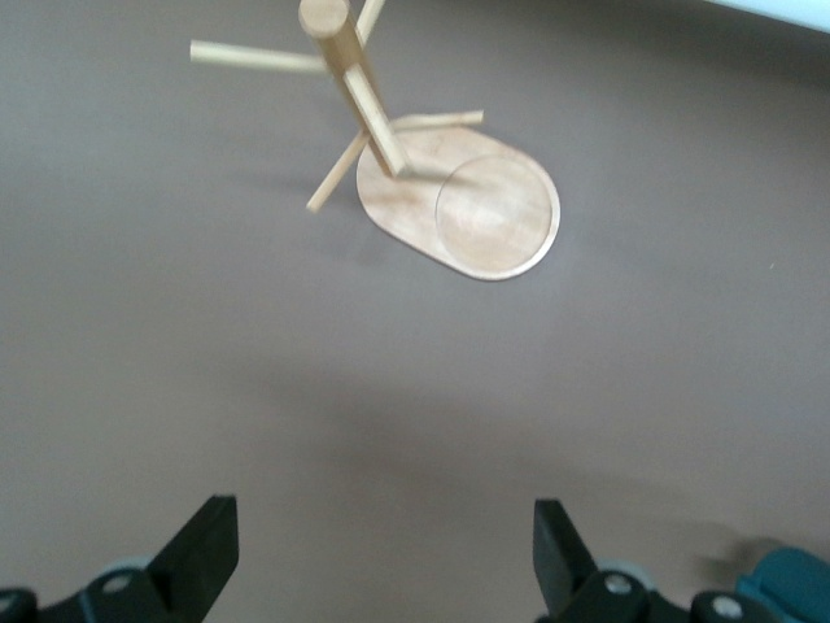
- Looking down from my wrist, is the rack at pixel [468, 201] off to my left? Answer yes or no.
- no
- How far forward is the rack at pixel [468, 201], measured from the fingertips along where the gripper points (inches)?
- 14.6 inches
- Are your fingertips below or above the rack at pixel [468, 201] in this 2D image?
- below
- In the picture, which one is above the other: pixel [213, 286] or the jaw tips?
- pixel [213, 286]
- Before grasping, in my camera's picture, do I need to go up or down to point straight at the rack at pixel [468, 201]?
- up
